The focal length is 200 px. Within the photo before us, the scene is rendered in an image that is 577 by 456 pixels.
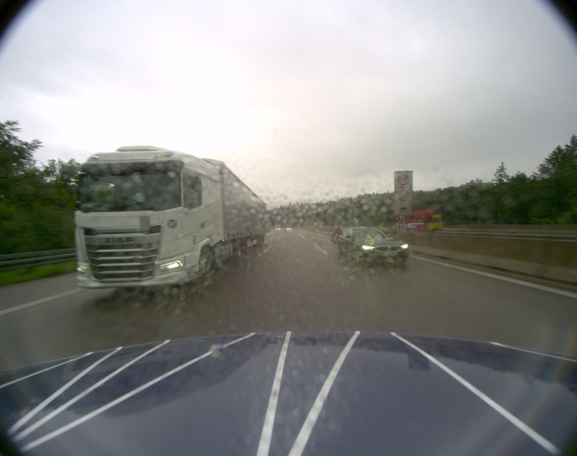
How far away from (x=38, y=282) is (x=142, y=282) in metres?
6.15

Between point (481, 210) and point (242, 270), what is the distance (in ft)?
239

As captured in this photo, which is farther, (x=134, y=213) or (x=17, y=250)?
(x=17, y=250)

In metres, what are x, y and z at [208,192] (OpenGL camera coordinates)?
(-2.53, 1.17, -6.30)

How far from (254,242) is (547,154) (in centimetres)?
7810

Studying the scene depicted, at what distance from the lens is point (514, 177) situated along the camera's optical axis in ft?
193

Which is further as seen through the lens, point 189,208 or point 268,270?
point 268,270

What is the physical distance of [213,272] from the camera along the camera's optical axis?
21.4 feet

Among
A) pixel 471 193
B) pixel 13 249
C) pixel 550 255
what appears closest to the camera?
pixel 550 255

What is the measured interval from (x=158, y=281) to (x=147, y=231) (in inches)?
44.2

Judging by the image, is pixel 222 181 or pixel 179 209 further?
pixel 222 181

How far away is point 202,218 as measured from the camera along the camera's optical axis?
18.9ft

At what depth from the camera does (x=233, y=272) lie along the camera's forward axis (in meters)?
7.75

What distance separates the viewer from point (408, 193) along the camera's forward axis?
13.3 m

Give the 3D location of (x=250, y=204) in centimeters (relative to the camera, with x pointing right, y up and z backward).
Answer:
(-241, 160, -1261)

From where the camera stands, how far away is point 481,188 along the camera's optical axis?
55.4m

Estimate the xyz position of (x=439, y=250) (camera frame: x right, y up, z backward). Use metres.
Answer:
(6.65, -0.91, -9.01)

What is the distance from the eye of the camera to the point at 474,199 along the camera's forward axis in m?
51.1

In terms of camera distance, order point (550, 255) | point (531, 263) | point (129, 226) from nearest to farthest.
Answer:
point (129, 226)
point (550, 255)
point (531, 263)

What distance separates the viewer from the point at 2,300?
5323 millimetres

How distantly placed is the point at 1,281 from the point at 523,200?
3521 inches

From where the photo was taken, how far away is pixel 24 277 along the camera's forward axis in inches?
286

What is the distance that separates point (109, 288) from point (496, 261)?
10843 mm
